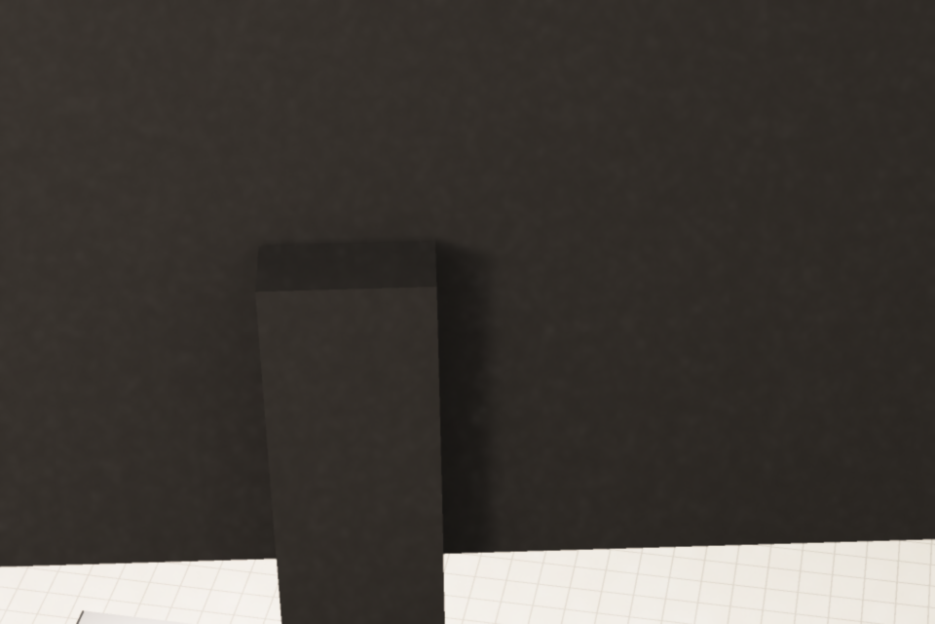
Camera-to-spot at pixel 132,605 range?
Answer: Around 2.19 m
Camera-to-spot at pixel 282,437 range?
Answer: Around 0.76 m
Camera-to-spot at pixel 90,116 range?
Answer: Around 0.72 m
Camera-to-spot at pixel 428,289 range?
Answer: Around 0.73 m
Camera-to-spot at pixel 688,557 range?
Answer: Around 2.24 m
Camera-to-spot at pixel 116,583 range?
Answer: Around 2.22 m
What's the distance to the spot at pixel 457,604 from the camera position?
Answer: Around 2.19 m
